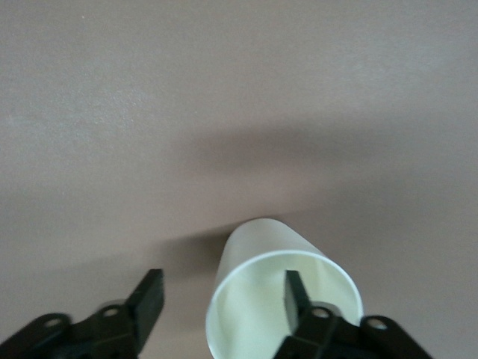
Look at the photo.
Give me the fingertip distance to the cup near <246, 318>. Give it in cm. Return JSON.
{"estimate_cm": 3.7}
